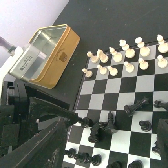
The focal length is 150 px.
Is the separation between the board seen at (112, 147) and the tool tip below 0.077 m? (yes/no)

no

